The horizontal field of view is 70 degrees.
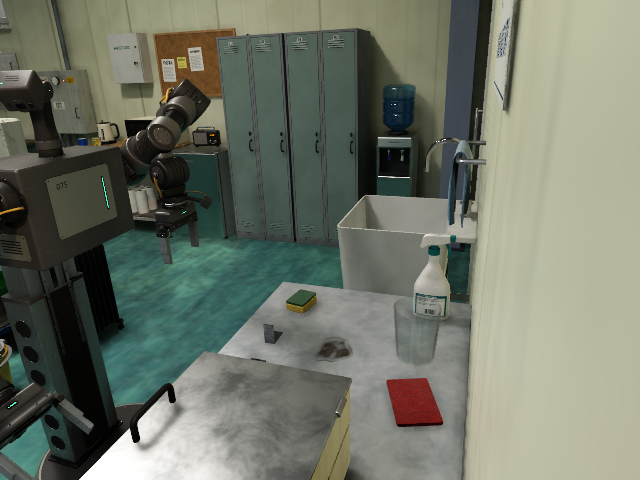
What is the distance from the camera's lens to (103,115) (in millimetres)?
4987

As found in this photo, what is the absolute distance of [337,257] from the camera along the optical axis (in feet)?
12.786

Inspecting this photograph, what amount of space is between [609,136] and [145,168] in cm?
150.7

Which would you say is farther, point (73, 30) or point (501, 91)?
point (73, 30)

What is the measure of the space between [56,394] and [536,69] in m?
0.901

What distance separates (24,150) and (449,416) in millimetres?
2889

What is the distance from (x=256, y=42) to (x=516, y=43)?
3.621m

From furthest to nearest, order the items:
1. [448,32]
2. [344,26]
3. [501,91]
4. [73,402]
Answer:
[344,26], [448,32], [73,402], [501,91]

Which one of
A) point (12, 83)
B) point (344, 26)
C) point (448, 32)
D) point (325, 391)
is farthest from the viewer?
point (344, 26)

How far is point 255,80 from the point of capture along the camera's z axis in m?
3.818

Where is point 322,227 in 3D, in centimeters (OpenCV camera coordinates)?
(2.3, -11.3, 409.4)

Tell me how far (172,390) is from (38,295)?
88.6cm

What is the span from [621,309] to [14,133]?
10.749 feet

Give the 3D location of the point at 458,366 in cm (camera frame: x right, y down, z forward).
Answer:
(35.4, 32.3, 115.7)

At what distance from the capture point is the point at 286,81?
377.8 centimetres

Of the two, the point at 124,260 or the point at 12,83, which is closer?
the point at 12,83

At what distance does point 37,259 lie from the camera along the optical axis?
3.830ft

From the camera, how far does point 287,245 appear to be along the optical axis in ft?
13.796

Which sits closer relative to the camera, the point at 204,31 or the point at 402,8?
the point at 402,8

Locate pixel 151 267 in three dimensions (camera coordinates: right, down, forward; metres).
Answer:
(-1.426, 0.233, 3.836)

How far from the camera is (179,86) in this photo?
1.233m

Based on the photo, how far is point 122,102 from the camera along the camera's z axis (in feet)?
15.909

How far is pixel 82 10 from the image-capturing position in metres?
4.621
